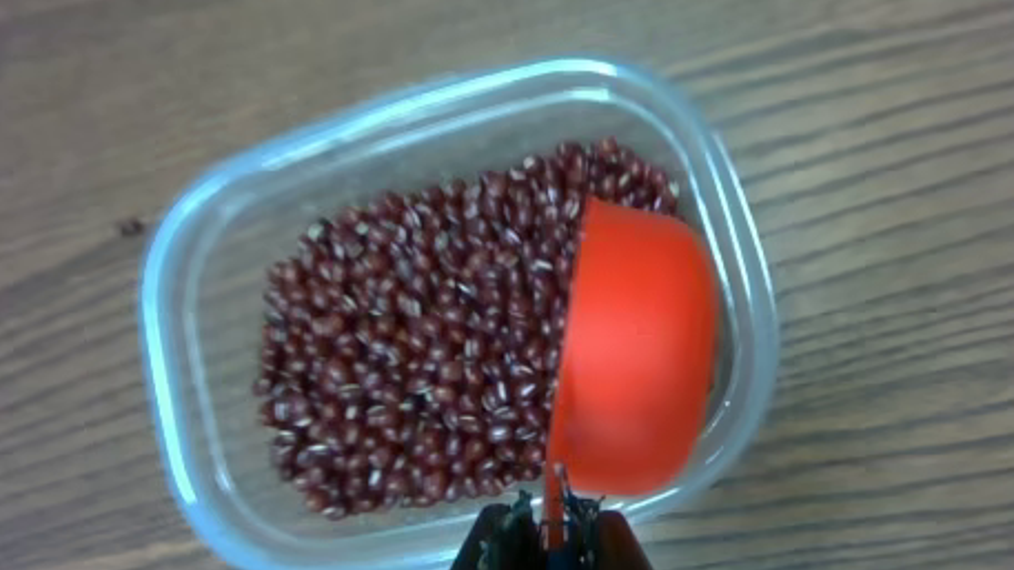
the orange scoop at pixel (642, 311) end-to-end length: 5 centimeters
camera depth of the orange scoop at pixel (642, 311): 13 centimeters
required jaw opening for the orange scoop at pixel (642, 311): 3 centimeters
